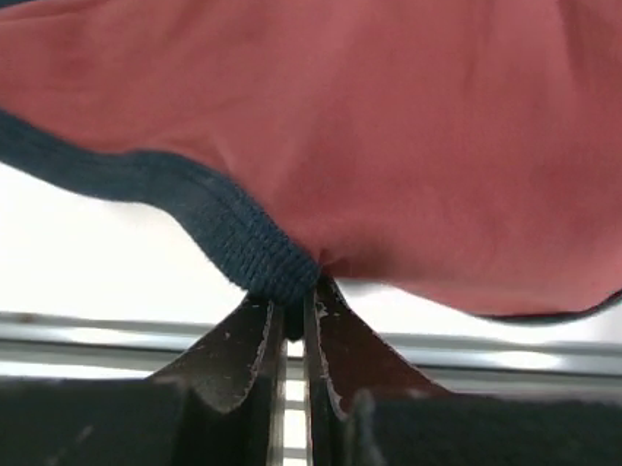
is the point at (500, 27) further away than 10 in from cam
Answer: no
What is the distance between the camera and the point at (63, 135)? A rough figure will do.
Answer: 18 cm
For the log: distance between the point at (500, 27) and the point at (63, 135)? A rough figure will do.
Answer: 16 cm
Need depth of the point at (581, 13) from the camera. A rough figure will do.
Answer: 20 cm
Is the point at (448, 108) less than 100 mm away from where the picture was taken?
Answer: no
